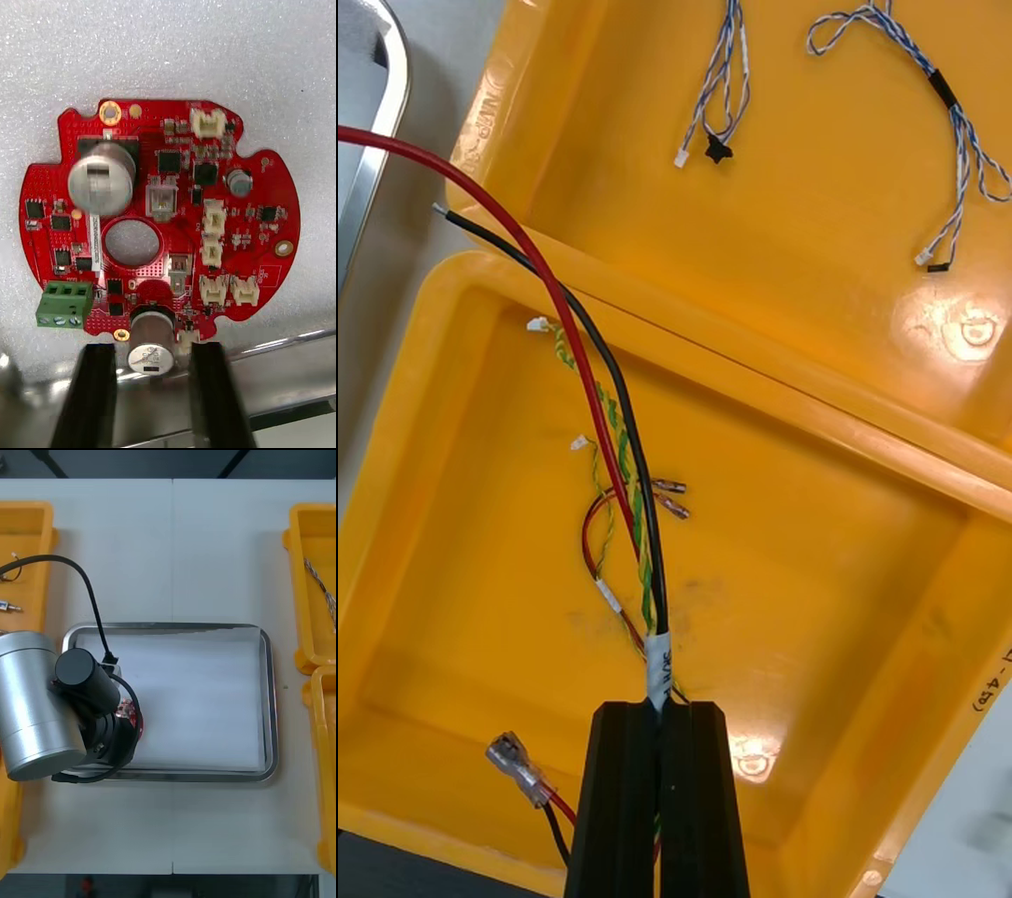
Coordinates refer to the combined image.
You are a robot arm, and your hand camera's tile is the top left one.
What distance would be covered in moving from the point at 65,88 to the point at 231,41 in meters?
0.05

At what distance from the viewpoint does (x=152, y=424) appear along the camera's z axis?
0.12 meters

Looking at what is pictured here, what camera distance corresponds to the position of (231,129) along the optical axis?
0.09 meters

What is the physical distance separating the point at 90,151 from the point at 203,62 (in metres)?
0.04

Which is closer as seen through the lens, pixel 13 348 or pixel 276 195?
pixel 276 195

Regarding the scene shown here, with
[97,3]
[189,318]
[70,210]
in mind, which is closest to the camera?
[97,3]

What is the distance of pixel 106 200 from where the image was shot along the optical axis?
0.08 m

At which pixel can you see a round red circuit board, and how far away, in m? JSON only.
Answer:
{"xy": [210, 224], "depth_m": 0.092}

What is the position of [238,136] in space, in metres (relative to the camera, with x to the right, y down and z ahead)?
(0.020, -0.025, 0.087)

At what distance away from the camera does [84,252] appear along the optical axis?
0.340 ft

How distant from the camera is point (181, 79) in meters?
0.09

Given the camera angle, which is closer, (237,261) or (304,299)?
(237,261)

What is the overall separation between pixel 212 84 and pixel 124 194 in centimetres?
4.4

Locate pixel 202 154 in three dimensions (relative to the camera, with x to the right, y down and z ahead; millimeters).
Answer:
(10, -20, 88)

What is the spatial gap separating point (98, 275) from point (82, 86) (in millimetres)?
62

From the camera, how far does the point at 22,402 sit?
128 millimetres

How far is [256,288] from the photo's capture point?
0.10 meters

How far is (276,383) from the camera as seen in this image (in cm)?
13.1
